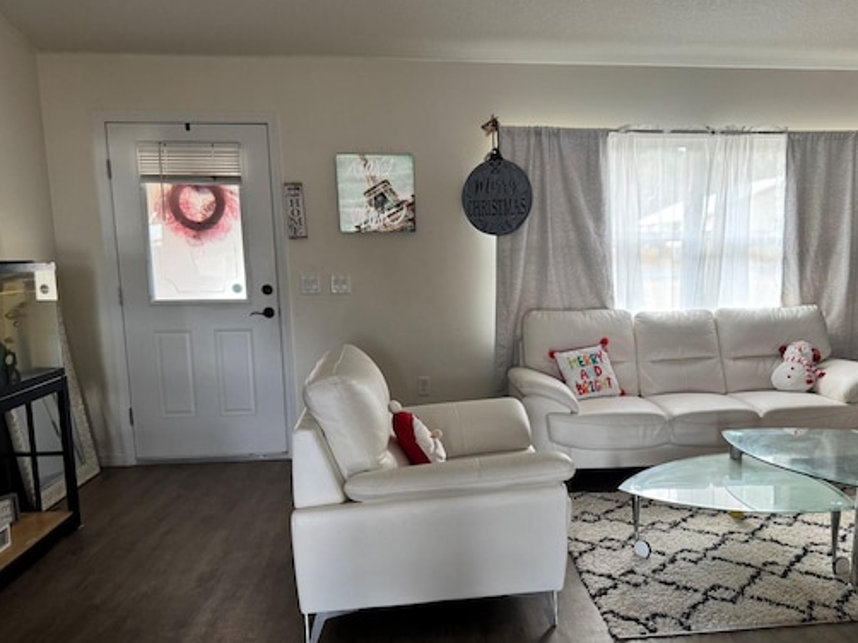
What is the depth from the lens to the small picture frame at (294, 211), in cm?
440.2
